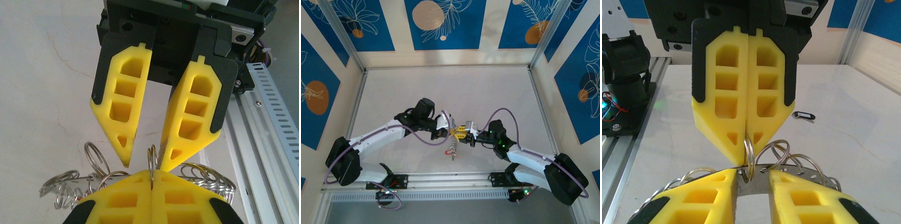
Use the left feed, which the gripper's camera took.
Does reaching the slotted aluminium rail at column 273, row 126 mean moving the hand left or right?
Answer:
right
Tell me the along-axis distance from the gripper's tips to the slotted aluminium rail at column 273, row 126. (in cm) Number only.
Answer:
19.8
